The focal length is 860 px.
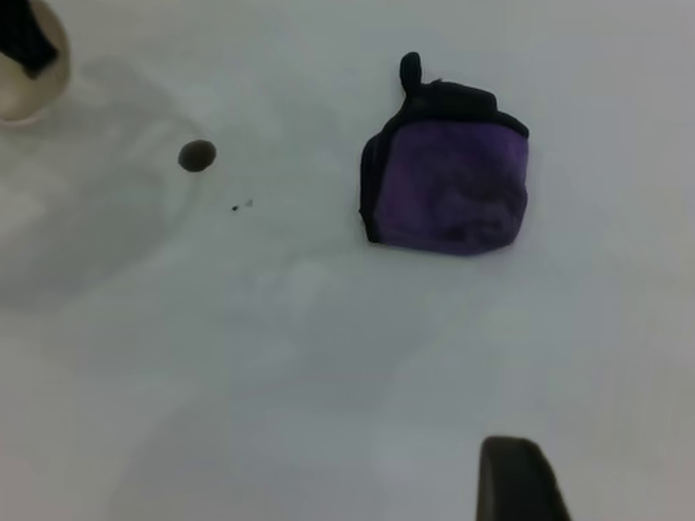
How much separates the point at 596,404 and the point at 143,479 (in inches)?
10.46

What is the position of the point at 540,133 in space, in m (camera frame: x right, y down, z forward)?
(0.137, -0.091, 0.620)

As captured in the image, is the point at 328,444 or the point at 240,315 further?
the point at 240,315

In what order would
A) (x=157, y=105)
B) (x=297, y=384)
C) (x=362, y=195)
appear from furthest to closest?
(x=157, y=105)
(x=362, y=195)
(x=297, y=384)

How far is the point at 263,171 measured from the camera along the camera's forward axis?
0.617m

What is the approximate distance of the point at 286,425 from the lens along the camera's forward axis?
0.508 metres

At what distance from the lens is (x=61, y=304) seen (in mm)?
564

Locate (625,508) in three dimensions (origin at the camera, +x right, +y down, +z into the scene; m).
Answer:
(0.149, 0.134, 0.472)

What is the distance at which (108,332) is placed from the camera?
1.805 feet

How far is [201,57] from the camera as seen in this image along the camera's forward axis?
684mm

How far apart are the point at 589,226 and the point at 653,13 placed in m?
0.213

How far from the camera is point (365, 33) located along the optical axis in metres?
0.688

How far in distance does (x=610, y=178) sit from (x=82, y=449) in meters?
0.386

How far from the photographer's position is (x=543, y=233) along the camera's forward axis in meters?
0.574

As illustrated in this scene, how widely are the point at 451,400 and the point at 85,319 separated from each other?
0.241m

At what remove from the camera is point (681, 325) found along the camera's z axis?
20.90 inches

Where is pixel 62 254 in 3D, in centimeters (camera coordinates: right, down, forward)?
(-19.6, -0.4, 58.6)

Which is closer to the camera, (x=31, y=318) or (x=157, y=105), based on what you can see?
(x=31, y=318)

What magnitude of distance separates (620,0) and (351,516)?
0.458m

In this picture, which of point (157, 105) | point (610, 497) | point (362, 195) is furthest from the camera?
point (157, 105)

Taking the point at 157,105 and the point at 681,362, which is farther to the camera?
the point at 157,105

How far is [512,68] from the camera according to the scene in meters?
0.657

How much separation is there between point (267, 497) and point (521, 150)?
0.914ft
